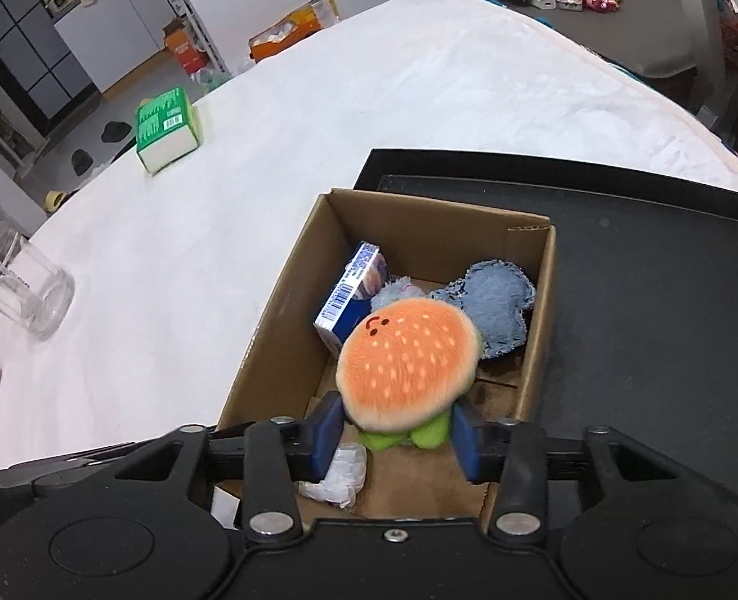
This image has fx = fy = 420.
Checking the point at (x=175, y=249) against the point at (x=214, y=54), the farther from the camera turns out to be the point at (x=214, y=54).
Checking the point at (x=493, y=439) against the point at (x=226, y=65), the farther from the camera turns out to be the point at (x=226, y=65).
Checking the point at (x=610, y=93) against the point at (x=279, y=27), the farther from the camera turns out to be the point at (x=279, y=27).
